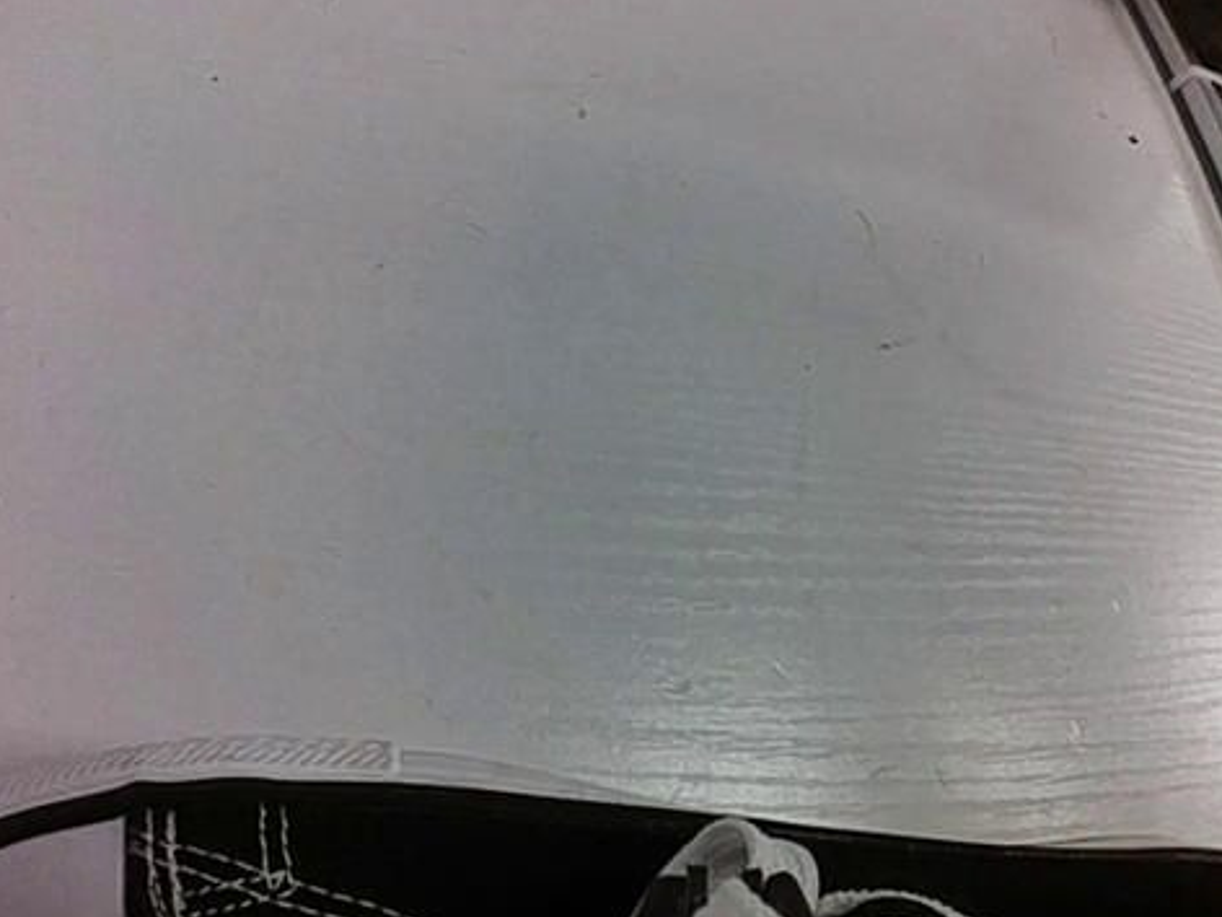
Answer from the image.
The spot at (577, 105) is 0.0 cm above the tabletop.
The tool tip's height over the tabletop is 4.5 cm.
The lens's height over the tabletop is 14.7 cm.
